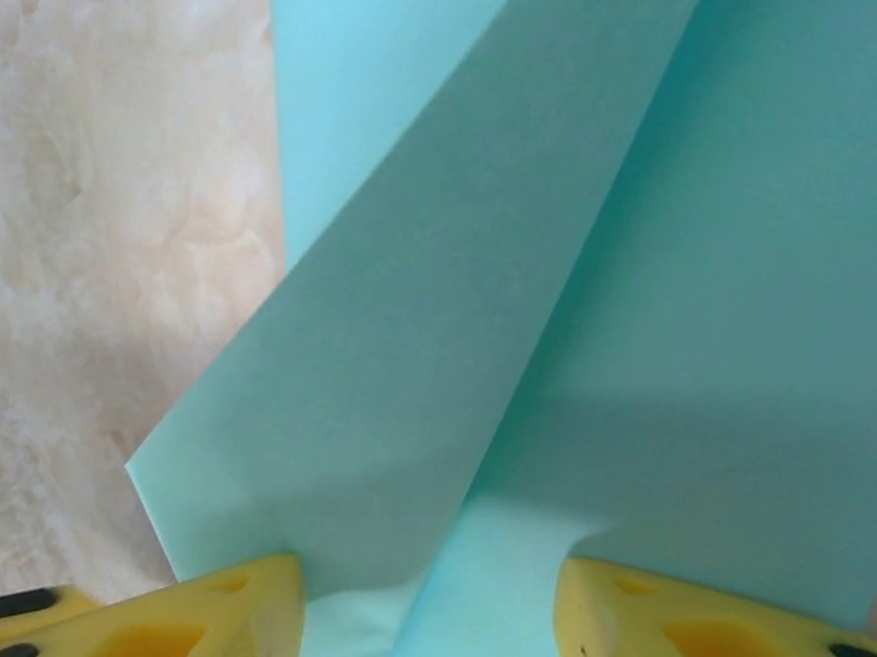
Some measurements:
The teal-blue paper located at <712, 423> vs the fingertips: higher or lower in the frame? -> higher
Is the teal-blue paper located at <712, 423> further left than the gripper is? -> no
